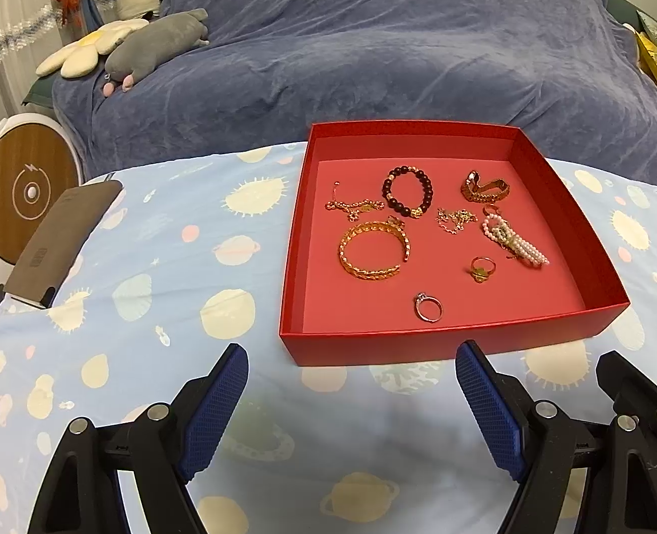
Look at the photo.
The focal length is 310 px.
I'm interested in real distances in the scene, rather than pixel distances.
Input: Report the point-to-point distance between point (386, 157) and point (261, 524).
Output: approx. 35.9 cm
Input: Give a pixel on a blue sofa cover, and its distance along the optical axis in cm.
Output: (377, 53), 64.0 cm
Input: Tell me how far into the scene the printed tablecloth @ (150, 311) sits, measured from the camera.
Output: approx. 23.6 cm
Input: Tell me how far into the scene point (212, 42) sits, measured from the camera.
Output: approx. 91.7 cm
